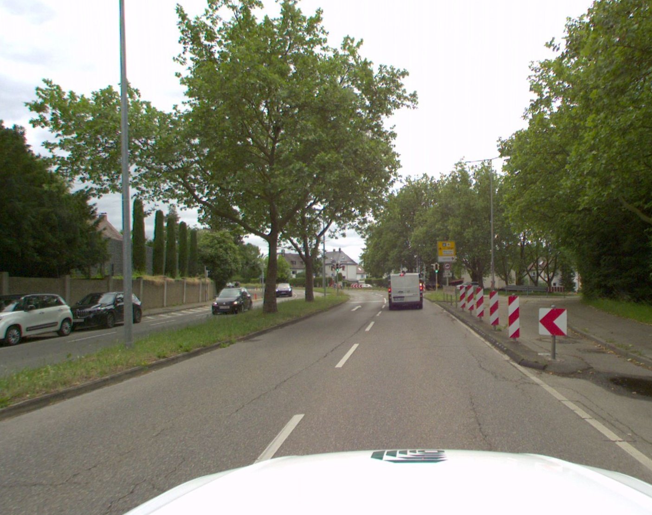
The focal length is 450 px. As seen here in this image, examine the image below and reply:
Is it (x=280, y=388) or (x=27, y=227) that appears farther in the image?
(x=27, y=227)

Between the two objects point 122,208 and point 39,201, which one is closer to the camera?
point 122,208

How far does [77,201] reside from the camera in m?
26.3

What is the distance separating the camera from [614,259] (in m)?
20.2

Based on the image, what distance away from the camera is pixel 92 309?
832 inches

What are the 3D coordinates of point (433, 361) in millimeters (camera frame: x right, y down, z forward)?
(2069, 1947, 8222)

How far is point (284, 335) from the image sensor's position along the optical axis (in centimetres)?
1439

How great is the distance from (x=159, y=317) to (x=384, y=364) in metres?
24.0

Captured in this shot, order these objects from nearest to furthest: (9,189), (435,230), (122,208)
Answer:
1. (122,208)
2. (9,189)
3. (435,230)

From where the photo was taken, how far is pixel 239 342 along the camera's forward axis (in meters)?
13.0

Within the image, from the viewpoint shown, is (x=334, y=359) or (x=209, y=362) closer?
(x=334, y=359)

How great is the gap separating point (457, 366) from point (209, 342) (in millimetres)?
6762

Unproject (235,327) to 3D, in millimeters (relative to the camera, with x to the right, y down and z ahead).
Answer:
(-2750, 2217, 14900)

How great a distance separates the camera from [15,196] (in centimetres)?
2036

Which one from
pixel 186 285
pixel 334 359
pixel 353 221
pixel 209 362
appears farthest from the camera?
pixel 186 285

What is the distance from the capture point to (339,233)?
3463 cm

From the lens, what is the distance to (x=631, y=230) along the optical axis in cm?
1960

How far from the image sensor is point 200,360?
1006 cm

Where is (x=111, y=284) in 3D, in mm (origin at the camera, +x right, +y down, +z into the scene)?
(-11256, 1500, 26618)

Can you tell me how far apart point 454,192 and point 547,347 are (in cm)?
5082

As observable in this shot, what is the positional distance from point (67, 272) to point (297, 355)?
23.5 meters

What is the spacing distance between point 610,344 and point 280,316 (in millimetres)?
11821

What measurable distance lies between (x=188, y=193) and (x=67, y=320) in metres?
6.56
